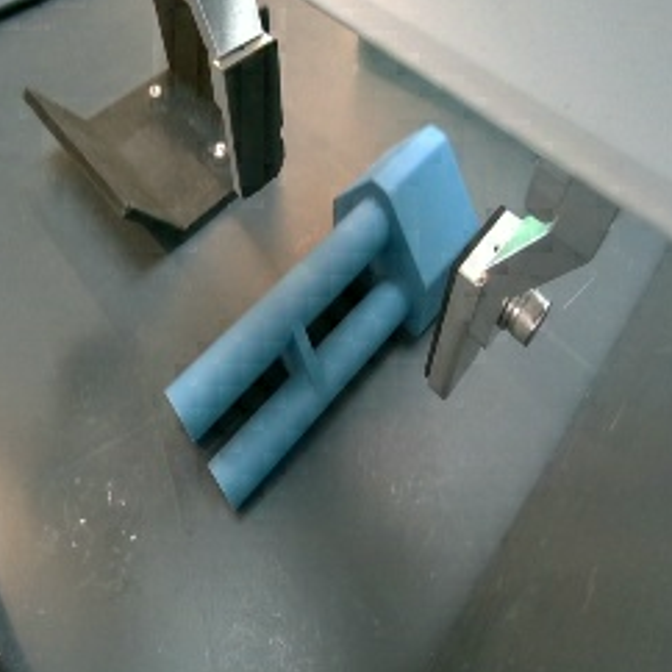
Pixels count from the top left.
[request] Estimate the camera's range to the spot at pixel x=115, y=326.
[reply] 228 mm.
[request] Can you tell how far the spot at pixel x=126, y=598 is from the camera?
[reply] 169 mm.
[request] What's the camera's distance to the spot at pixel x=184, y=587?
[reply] 171 mm.
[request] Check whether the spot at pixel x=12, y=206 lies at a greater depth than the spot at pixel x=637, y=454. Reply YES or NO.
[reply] YES.
